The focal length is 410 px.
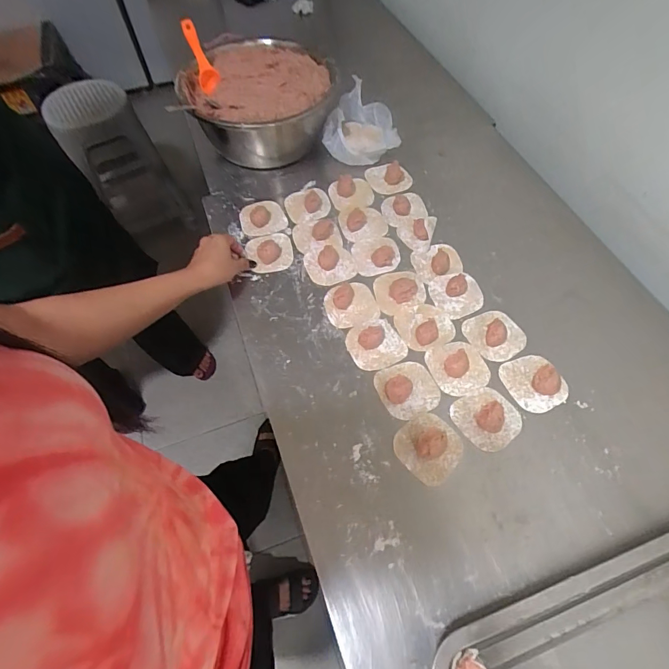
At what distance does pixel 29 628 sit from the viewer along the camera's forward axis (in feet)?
0.53

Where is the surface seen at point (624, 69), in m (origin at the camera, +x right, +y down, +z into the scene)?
(0.623, -0.570, 0.886)

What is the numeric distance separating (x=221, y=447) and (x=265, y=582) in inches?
16.19

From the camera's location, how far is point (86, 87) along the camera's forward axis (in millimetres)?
1302

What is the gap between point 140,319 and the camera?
19.20 inches

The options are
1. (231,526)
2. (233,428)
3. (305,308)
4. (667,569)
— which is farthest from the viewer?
(233,428)

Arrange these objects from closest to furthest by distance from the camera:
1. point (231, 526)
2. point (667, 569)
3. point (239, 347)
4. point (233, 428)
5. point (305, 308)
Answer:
point (231, 526) → point (667, 569) → point (305, 308) → point (233, 428) → point (239, 347)

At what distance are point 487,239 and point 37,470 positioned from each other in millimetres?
669

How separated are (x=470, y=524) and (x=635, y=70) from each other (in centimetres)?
101.7

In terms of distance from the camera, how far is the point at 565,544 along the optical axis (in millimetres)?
462

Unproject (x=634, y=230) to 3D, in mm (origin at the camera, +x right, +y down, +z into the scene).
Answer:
(498, -173, 685)

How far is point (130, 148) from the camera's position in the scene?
1.35 m

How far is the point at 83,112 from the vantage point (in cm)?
129.8

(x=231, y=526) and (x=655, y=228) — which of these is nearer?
(x=231, y=526)

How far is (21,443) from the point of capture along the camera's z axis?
194 millimetres

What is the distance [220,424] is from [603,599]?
1116 mm

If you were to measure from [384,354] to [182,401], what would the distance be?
0.97 metres

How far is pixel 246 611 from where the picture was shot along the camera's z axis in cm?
39.0

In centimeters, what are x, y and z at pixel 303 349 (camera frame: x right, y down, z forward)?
(-4.4, 2.2, 59.6)

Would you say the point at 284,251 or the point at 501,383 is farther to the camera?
the point at 284,251

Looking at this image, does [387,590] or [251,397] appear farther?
[251,397]

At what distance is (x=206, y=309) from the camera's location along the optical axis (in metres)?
1.43

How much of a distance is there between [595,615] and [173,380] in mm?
1252
